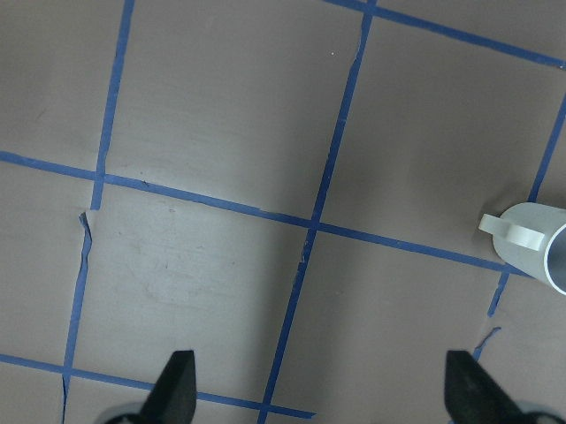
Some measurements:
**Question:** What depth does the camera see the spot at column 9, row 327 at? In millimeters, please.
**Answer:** Roughly 472 millimeters.

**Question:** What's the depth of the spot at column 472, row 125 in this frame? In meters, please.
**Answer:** Roughly 0.459 meters.

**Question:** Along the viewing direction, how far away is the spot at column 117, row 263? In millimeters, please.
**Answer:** Roughly 465 millimeters.

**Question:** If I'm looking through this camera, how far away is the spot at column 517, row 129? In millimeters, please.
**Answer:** Roughly 462 millimeters.

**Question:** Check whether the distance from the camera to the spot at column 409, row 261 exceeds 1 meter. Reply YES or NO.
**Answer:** NO.

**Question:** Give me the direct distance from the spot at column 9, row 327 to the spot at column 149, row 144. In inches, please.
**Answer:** Roughly 10.6 inches.

